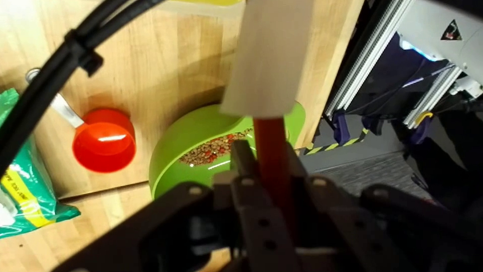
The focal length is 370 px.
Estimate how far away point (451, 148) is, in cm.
197.4
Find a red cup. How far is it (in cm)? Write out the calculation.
Position in the image: (104, 136)
Opposite edges: (104, 109), (104, 173)
Size in the image = 173 − 109 = 64 px
Physical size ≈ 8.1 cm
Depth = focal length × physical size / size in the image = 370 × 8.1 / 64 = 46.8 cm
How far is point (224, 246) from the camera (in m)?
0.13
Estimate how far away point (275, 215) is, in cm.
10.2
